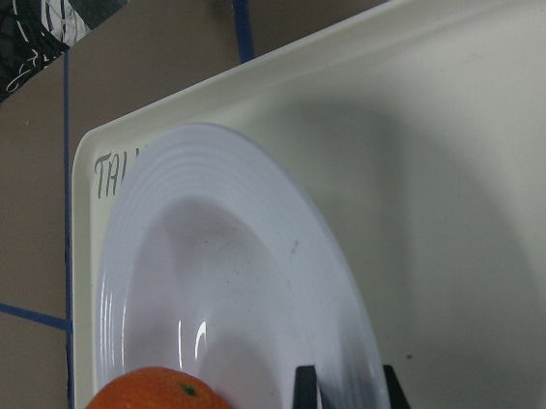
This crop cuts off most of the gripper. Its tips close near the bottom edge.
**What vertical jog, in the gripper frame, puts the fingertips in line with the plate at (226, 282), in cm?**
up: 2.8 cm

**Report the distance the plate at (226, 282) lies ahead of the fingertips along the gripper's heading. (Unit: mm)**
~55 mm

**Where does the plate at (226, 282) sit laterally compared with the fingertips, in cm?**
left: 5.2 cm

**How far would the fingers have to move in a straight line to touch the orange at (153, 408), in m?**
~0.072 m

